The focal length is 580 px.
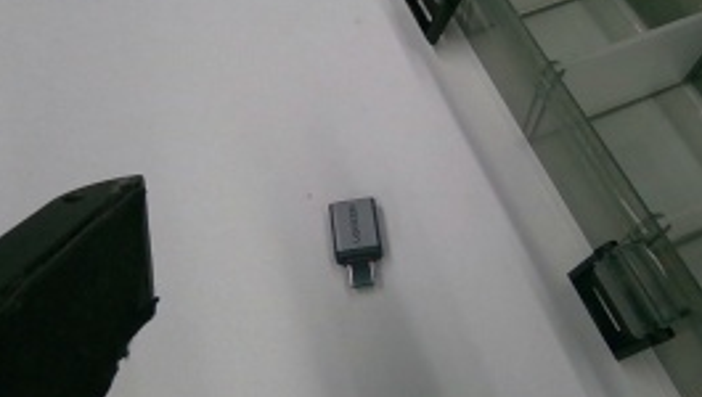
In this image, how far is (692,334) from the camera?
0.431ft

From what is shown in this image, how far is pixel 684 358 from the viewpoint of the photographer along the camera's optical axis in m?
0.142

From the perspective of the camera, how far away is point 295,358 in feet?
0.557

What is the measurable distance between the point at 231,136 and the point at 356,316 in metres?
0.076

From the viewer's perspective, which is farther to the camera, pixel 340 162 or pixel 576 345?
pixel 340 162

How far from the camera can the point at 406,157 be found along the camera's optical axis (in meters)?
0.192

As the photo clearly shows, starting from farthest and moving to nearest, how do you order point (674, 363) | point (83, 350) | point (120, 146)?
point (120, 146)
point (674, 363)
point (83, 350)

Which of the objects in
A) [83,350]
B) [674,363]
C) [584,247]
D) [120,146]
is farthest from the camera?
[120,146]

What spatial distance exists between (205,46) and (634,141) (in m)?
0.157

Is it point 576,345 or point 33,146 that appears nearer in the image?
point 576,345

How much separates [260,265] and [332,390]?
0.140 feet

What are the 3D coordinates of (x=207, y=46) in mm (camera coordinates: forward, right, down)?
(215, -54, -58)

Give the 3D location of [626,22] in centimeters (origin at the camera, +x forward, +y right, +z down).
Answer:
(20.4, 10.2, -6.5)

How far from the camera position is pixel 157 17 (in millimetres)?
223

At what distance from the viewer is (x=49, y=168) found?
20.1 centimetres

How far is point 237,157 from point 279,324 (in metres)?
0.058

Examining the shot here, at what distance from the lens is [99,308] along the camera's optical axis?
0.256 feet

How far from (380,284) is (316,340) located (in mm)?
25

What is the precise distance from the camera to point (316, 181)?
191mm

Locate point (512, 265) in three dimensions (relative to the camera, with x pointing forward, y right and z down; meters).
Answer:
(0.175, 0.049, 0.020)

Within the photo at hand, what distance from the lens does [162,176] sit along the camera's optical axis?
0.196 meters

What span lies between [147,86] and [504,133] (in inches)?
5.11

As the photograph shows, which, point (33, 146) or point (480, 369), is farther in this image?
point (33, 146)
